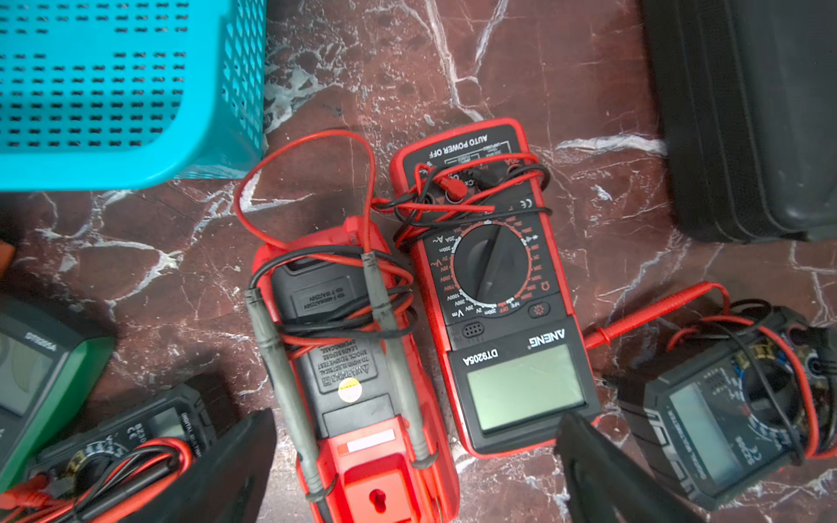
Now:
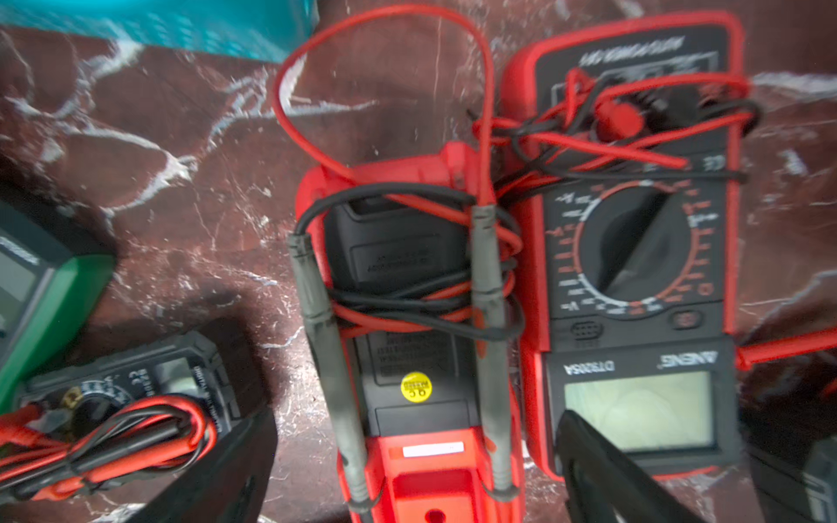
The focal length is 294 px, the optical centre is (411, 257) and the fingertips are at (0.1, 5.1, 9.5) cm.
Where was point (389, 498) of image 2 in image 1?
[341, 488]
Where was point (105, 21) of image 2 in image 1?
[120, 172]
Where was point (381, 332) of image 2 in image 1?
[317, 350]
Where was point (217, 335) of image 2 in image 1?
[200, 385]
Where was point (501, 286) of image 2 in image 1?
[389, 302]
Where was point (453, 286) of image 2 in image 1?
[361, 308]
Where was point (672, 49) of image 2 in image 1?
[482, 141]
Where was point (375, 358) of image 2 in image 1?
[317, 372]
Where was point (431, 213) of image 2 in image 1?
[337, 262]
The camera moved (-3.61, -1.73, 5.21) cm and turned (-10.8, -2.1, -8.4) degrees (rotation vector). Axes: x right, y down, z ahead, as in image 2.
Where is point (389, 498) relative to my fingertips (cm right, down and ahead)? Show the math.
Match in image 1: (341, 488)
Lens distortion: small
Without the rotation = (341, 488) rotated by (10.8, 2.1, 8.4) degrees = (334, 398)
Shift in y = 398 - 498 = -100 px
Pixels from centre = 398 - 257 = 141 px
Depth = (focal length · move down - pixels from centre · move ahead) / shift = (294 · (-1.73) - 141 · 5.21) / (-100) = (-508.62 - 734.61) / (-100) = -1243.23 / (-100) = 12.4 cm
Right of the camera ≈ -0.9 cm
Down from the camera ≈ 9.5 cm
From the fingertips = (right, down, depth) - fingertips = (-0.9, 9.5, 12.4) - (0.1, 5.1, 9.5) = (-1.0, 4.4, 2.9) cm
Between the fingers? no
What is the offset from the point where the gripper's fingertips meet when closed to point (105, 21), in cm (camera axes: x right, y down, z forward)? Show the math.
Match in image 1: (120, 172)
Lens distortion: small, but non-square pixels can throw off triangulation
Depth by eye ≈ 11.6 cm
Right of the camera ≈ -12.1 cm
Down from the camera ≈ -8.7 cm
From the fingertips = (right, down, depth) - fingertips = (-12.1, -8.7, 11.6) - (0.1, 5.1, 9.5) = (-12.2, -13.8, 2.1) cm
Between the fingers? no
